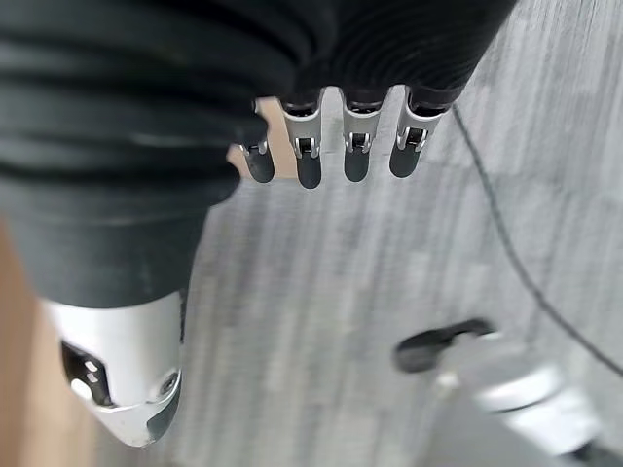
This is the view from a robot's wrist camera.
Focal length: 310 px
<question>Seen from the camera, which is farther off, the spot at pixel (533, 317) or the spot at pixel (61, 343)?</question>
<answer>the spot at pixel (533, 317)</answer>
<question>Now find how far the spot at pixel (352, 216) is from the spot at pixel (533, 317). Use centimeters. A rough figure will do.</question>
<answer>approximately 37 centimeters</answer>
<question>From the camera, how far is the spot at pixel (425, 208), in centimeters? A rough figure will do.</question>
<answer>approximately 58 centimeters</answer>
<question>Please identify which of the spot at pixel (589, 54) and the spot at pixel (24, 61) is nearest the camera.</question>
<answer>the spot at pixel (24, 61)</answer>
